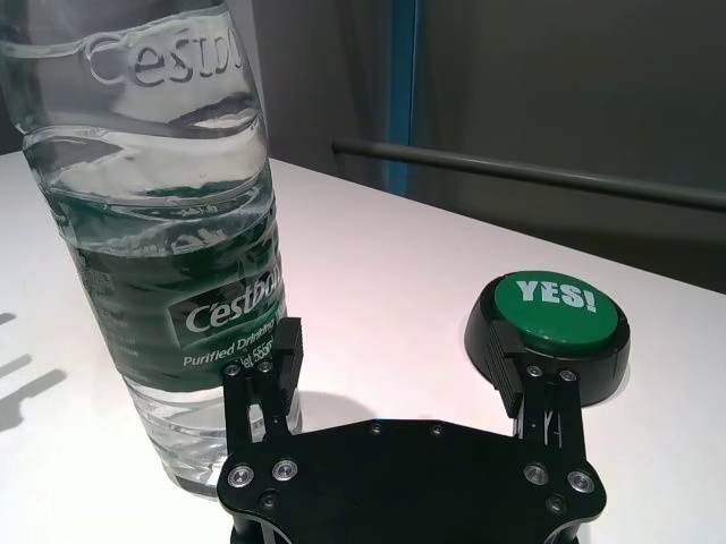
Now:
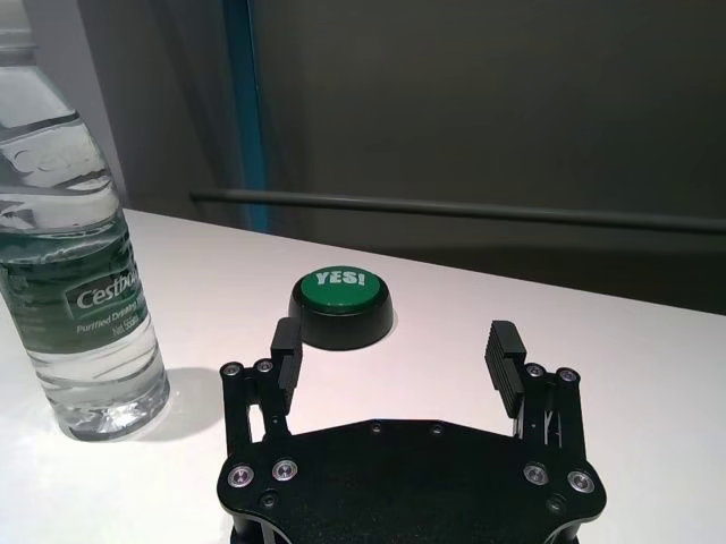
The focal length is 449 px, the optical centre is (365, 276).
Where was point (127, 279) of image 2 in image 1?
[265, 285]
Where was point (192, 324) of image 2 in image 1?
[333, 322]
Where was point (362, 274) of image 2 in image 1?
[587, 292]
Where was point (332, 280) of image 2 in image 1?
[546, 298]
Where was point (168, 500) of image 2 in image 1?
out of view
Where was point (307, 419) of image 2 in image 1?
hidden
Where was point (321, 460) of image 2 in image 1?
on the gripper
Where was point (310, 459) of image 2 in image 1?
on the gripper
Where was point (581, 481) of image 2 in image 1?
on the gripper
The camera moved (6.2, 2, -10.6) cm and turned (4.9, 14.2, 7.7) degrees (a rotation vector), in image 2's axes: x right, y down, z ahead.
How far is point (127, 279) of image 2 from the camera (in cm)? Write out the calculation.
Same point in image 1: (265, 285)
Lens distortion: small
Corrected for the turn = (265, 285) rotated by (-4.9, -14.2, -7.7) degrees = (143, 349)
Parallax in y = 349 - 279 = 70 px
Pixels from centre = 349 - 276 = 73 px
Depth = (focal length × move down - pixels from centre × move ahead) / parallax = (449 × 2 - 73 × (-10.6)) / 70 = (898 - (-773.8)) / 70 = 1671.8 / 70 = 23.9 cm
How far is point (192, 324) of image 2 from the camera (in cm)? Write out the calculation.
Same point in image 1: (333, 322)
Lens distortion: small
Corrected for the turn = (333, 322) rotated by (-4.9, -14.2, -7.7) degrees = (226, 377)
Parallax in y = 377 - 324 = 53 px
Pixels from centre = 377 - 276 = 101 px
Depth = (focal length × move down - pixels from centre × move ahead) / parallax = (449 × 2 - 101 × (-10.6)) / 53 = (898 - (-1070.6)) / 53 = 1968.6 / 53 = 37.1 cm
